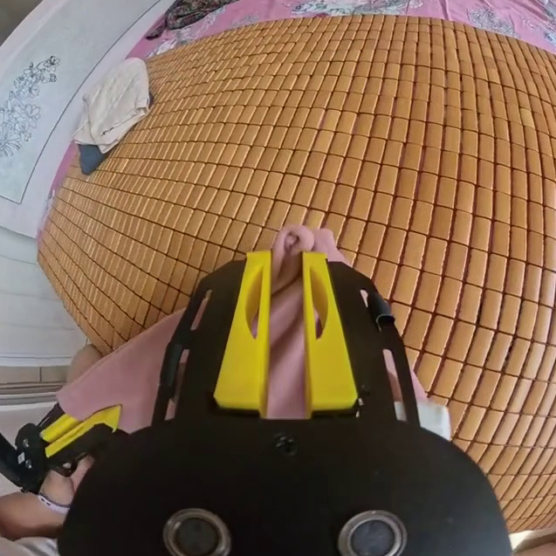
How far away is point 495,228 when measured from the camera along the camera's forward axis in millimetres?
196

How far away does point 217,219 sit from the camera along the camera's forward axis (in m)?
0.324

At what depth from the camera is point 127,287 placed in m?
0.374

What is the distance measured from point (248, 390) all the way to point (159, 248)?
0.351 metres

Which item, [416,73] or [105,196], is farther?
[105,196]

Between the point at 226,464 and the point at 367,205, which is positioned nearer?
the point at 226,464

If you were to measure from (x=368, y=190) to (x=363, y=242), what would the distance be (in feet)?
0.205

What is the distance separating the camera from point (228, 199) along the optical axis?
32.4 centimetres

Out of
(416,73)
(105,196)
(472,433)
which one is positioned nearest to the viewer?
(472,433)

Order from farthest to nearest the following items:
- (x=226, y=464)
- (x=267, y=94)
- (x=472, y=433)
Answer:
(x=267, y=94)
(x=472, y=433)
(x=226, y=464)

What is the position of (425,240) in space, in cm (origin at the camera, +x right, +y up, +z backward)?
(15.5, 3.7, -22.6)

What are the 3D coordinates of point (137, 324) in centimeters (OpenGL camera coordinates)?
(-22.2, -7.7, -35.2)

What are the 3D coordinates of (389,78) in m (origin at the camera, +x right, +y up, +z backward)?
(0.165, 0.292, -0.262)

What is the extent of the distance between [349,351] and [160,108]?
2.076ft

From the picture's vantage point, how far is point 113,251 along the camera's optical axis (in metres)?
0.408

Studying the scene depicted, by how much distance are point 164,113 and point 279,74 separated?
0.277 meters

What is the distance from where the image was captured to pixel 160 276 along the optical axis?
34.8cm

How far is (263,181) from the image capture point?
30.7 centimetres

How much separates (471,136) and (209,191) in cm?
36.8

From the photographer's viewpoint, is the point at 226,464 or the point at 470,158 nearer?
the point at 226,464

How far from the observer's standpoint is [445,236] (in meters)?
0.218

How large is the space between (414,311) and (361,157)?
18.9 centimetres

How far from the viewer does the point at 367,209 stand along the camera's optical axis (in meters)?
0.254
